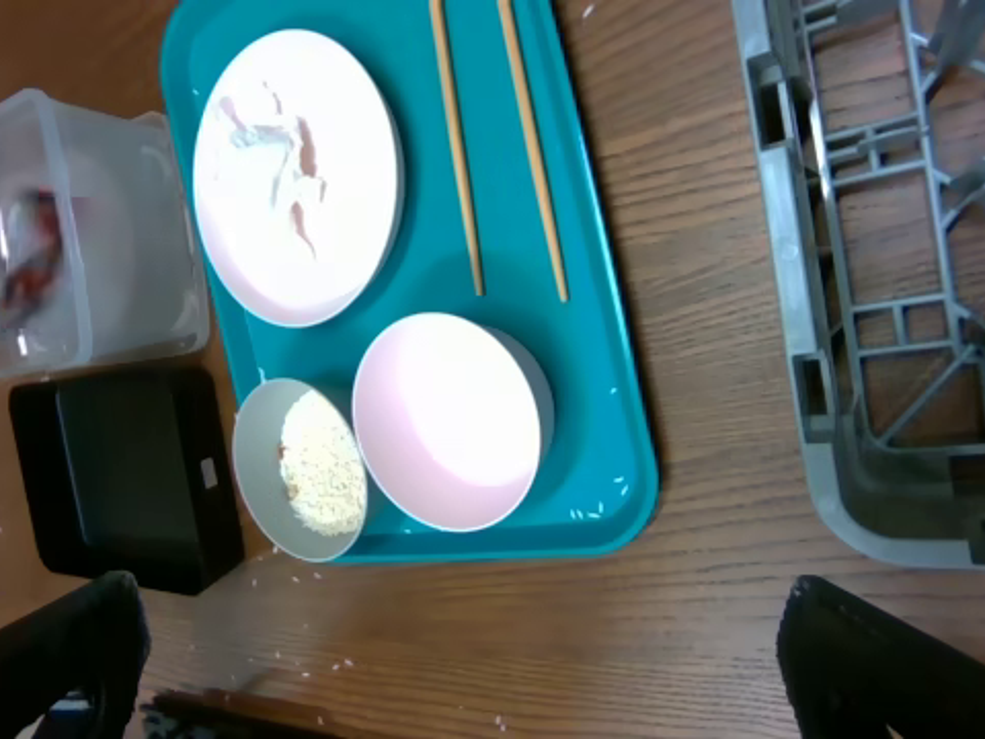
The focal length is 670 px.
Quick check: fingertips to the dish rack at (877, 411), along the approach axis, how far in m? 0.178 meters
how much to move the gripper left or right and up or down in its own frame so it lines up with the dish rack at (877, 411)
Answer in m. right: 0.177 meters, then down: 0.063 meters
